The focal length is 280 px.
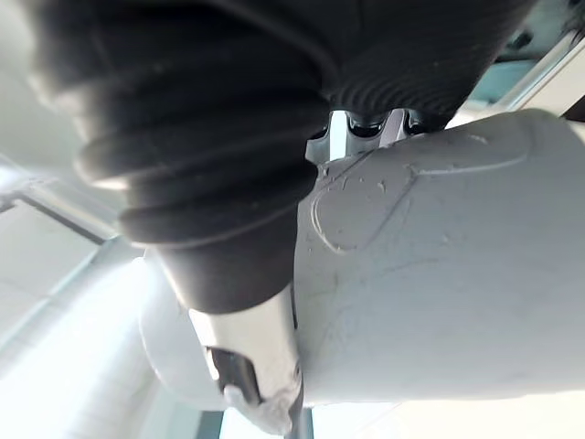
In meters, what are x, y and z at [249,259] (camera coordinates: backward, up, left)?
(-0.060, -0.006, 0.008)

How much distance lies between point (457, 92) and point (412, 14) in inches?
1.55

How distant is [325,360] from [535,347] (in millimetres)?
56

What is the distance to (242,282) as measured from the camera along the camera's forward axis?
0.062 m

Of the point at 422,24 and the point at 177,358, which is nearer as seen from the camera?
the point at 422,24

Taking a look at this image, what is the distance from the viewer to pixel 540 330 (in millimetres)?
71

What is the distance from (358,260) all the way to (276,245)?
0.035 metres

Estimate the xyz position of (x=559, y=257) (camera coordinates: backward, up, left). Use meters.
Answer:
(-0.071, -0.007, -0.071)

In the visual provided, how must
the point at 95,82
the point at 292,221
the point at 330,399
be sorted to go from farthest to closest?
the point at 330,399 → the point at 292,221 → the point at 95,82

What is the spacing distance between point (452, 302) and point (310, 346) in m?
0.042

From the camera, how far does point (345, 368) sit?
0.084 m

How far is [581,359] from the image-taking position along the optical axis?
0.228ft

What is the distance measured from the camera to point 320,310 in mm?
86

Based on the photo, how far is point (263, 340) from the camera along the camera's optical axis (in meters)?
0.070

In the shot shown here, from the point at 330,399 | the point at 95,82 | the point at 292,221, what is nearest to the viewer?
the point at 95,82

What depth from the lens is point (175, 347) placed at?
0.097m

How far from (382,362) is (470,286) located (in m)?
0.033

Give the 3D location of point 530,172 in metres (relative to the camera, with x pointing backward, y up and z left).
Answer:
(-0.081, 0.017, -0.072)

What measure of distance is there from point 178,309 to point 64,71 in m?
0.078

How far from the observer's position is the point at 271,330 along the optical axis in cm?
7.0

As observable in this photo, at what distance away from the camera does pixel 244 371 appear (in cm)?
7.3

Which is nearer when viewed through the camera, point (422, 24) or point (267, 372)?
point (422, 24)
